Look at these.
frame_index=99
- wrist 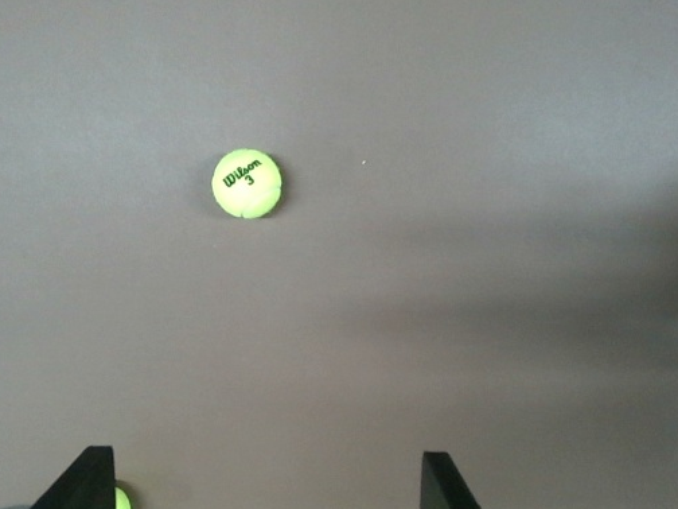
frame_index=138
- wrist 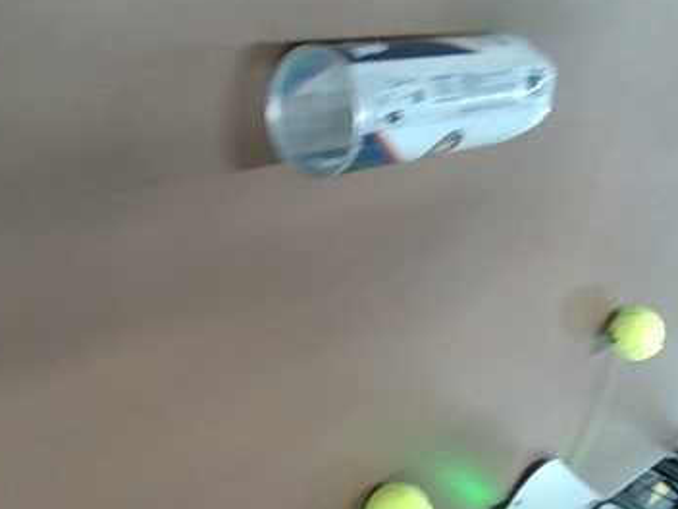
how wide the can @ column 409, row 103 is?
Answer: about 7.0 centimetres
